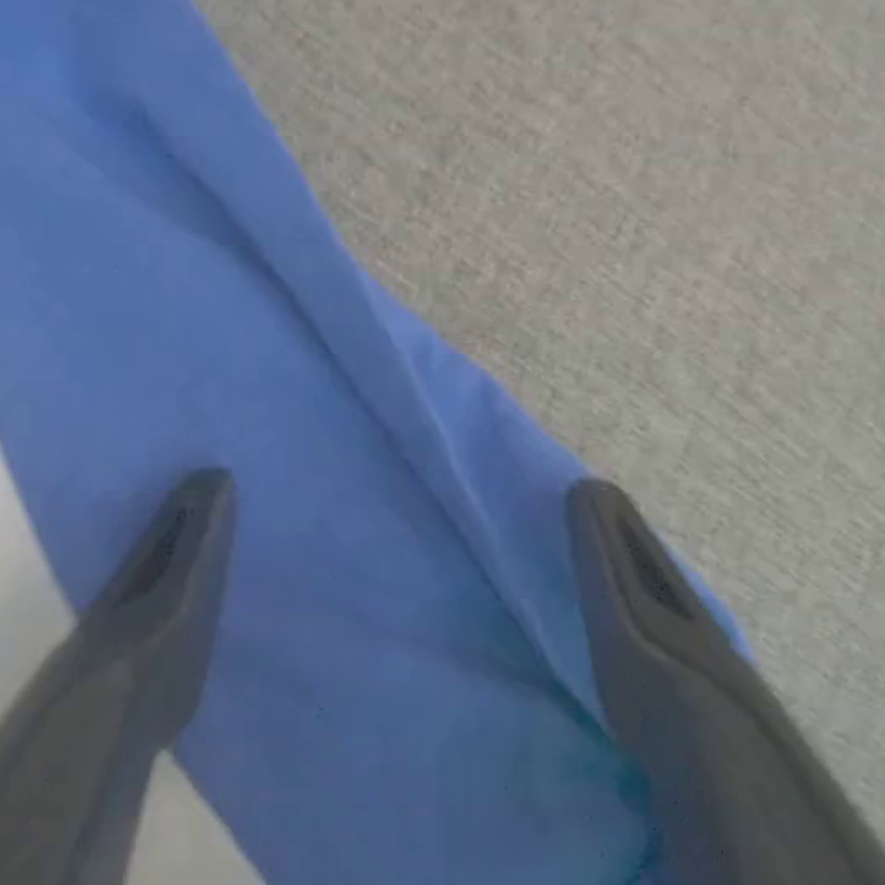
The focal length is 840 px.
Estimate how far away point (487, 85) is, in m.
0.12
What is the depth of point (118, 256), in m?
0.10
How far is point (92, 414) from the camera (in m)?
0.10
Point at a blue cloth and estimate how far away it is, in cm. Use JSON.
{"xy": [182, 334], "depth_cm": 10.1}
